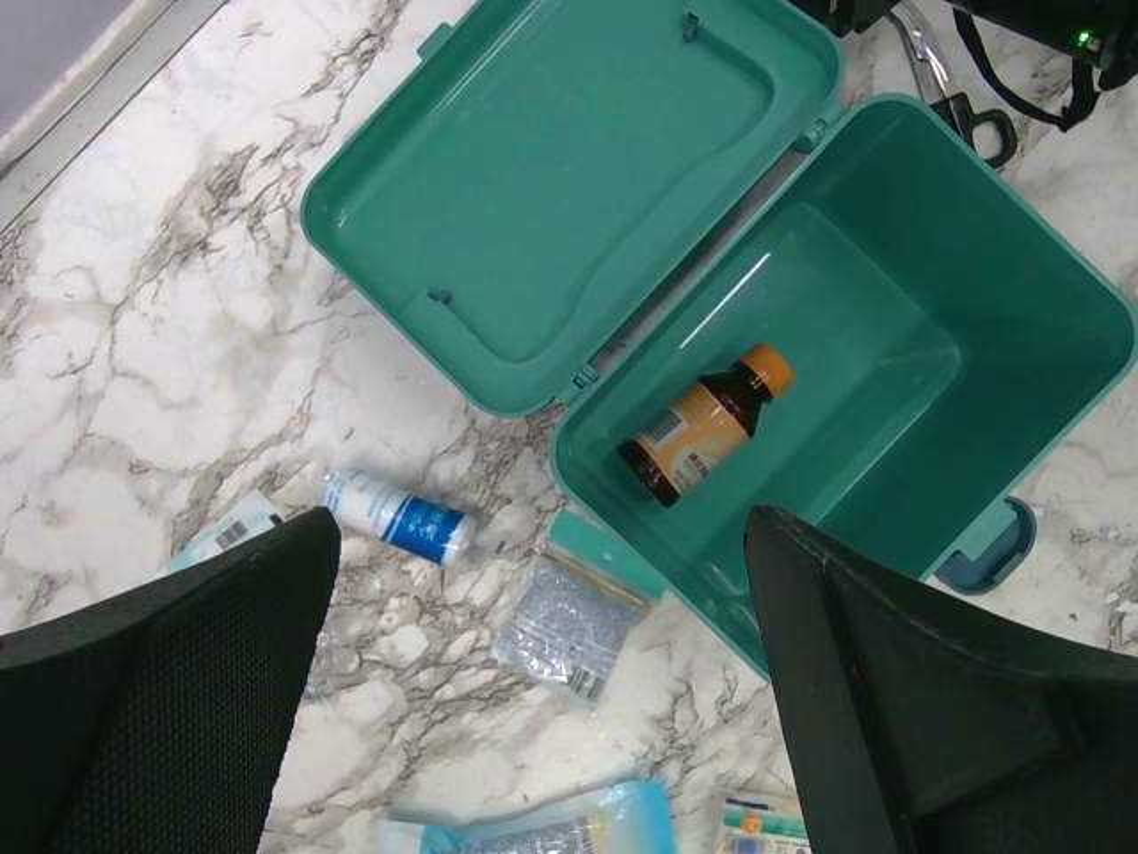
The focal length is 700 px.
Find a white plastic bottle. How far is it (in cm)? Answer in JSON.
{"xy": [368, 506], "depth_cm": 37.5}
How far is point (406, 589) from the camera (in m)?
0.41
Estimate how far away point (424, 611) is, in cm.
41.5
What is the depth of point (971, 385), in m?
0.39
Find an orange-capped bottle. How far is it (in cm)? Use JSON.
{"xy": [713, 417], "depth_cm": 36.1}
